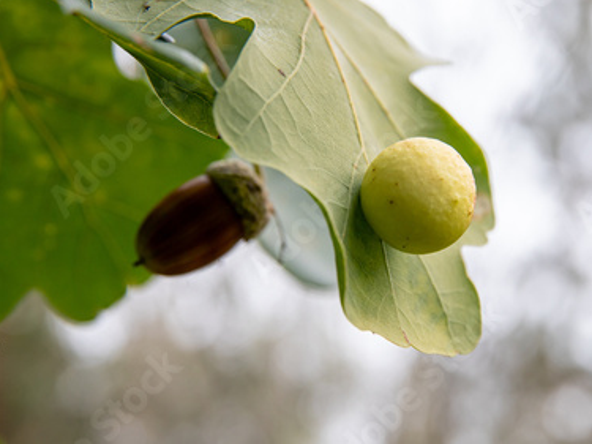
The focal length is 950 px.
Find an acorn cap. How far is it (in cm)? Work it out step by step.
Location: (243, 193)
Opposite edges: (221, 160), (262, 228)
Size in pixels = sqrt((262 - 221)**2 + (228 - 160)**2) = 79 px
True size ~ 1.4 cm
Distance = focal length * true size / size in pixels = 950 * 1.4 / 79 = 16.8 cm
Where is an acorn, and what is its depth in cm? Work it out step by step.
Location: (204, 218)
Opposite edges: (134, 264), (261, 180)
Size in pixels = sqrt((261 - 134)**2 + (264 - 180)**2) = 152 px
True size ~ 2.7 cm
Distance = focal length * true size / size in pixels = 950 * 2.7 / 152 = 16.9 cm
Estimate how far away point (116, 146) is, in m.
0.18
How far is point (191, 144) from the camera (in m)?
0.18
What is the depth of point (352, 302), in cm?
11.3
